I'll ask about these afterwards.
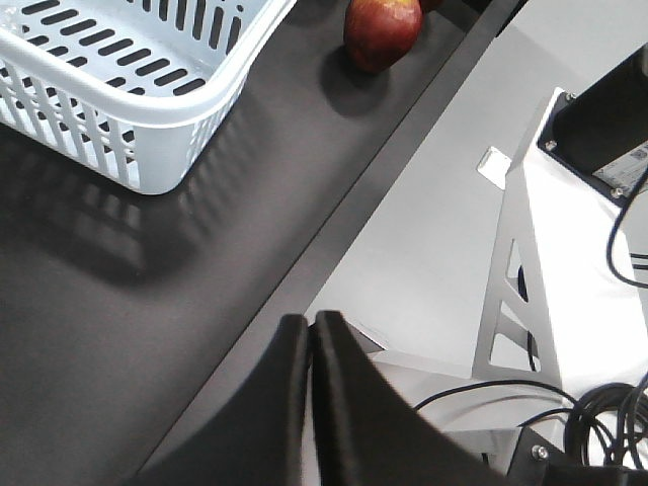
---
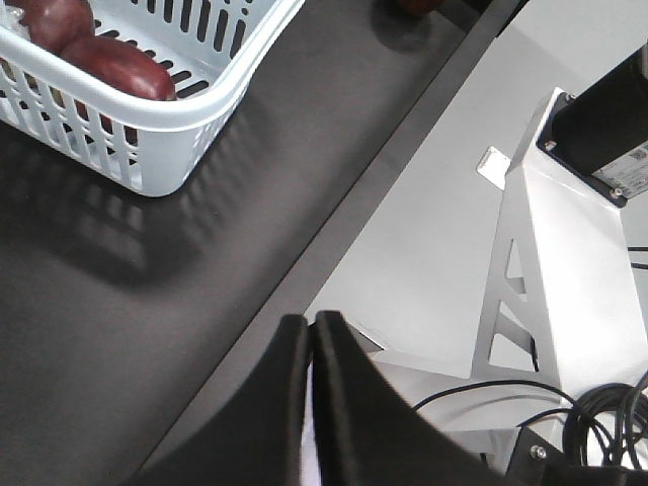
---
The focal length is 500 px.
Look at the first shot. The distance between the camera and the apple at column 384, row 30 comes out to 18.4 inches.
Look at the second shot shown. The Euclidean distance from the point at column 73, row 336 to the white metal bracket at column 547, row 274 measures 13.8 inches.
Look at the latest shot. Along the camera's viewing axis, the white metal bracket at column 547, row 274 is 15.7 inches out.
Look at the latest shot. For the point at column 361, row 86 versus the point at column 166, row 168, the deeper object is the point at column 361, row 86.
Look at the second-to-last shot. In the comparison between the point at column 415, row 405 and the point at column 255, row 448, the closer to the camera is the point at column 255, row 448.
